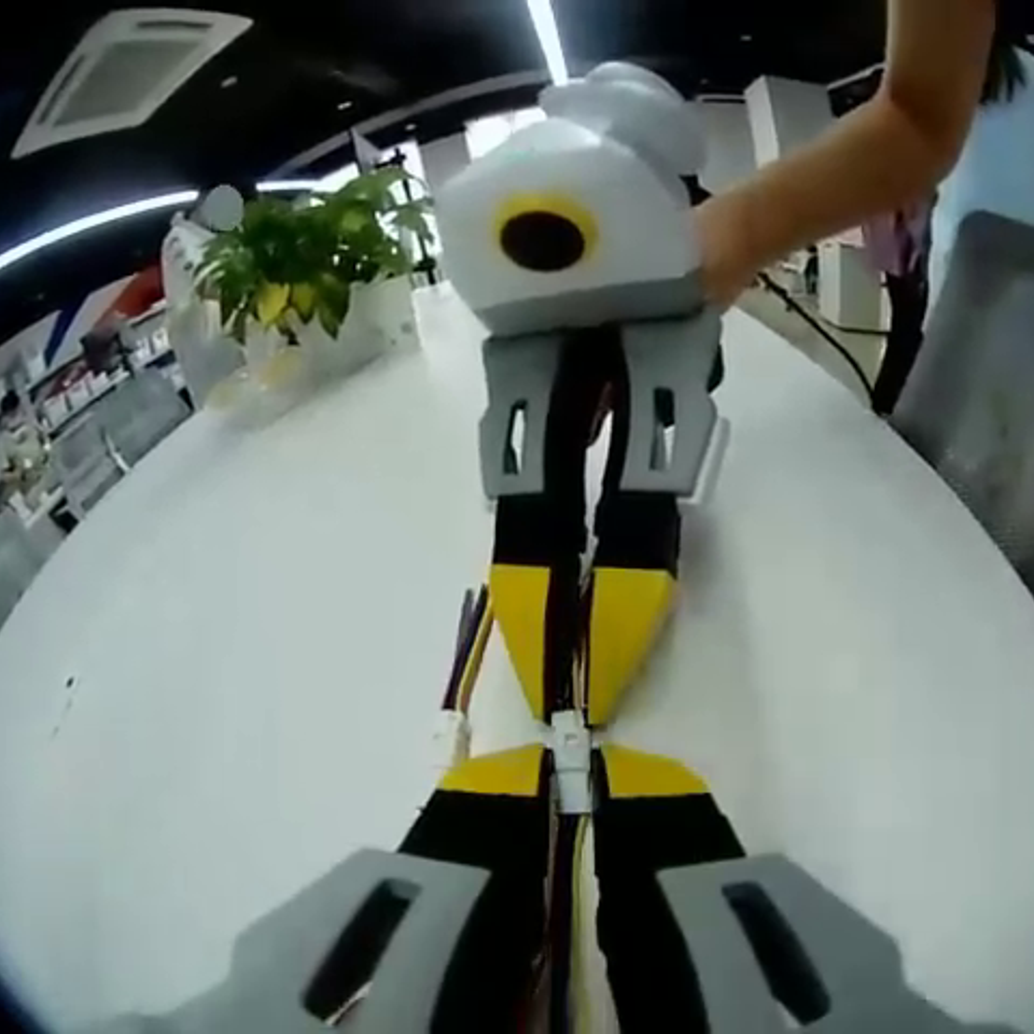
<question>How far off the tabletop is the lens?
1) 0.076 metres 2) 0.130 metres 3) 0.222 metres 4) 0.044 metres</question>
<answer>2) 0.130 metres</answer>
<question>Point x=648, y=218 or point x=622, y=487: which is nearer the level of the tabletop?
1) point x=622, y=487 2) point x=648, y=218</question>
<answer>1) point x=622, y=487</answer>
